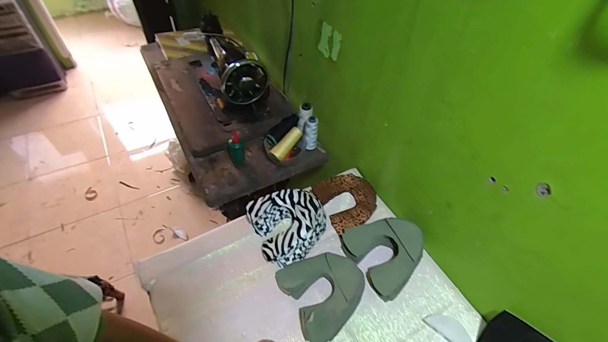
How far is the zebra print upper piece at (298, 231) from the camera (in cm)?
72.8
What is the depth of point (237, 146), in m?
0.839
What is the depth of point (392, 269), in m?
0.676
